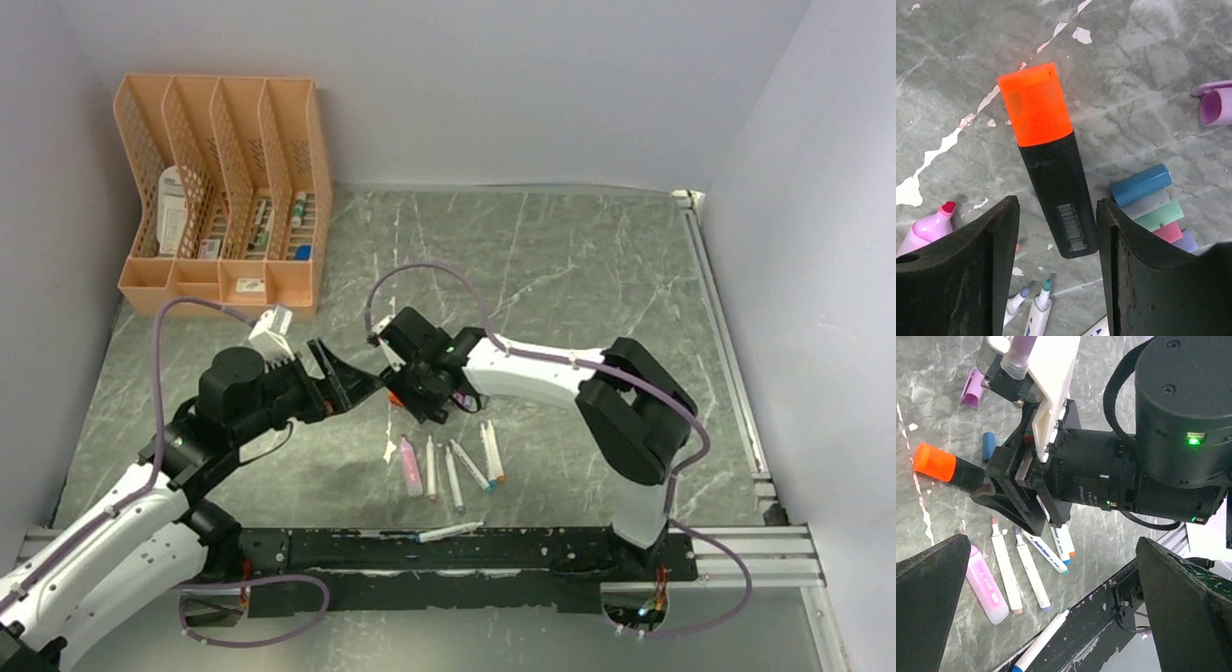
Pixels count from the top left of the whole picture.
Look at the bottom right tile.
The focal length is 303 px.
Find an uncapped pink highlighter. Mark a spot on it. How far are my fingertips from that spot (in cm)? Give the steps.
Where the fingertips would meet: pixel (1052, 541), depth ≈ 14.9 cm
Uncapped pink highlighter: pixel (986, 585), depth ≈ 30.2 cm
Forward = object depth − fingertip depth = 30.2 − 14.9 = 15.3 cm
Right of the fingertips ≈ -7.2 cm
Down from the fingertips ≈ 6.2 cm
Total distance = √(forward² + right² + down²) = √(15.3² + (-7.2)² + 6.2²) = 18.0 cm
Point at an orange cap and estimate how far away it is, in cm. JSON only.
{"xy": [934, 462], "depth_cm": 26.9}
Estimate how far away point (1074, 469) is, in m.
0.208
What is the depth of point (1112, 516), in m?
0.525
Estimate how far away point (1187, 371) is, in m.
0.126
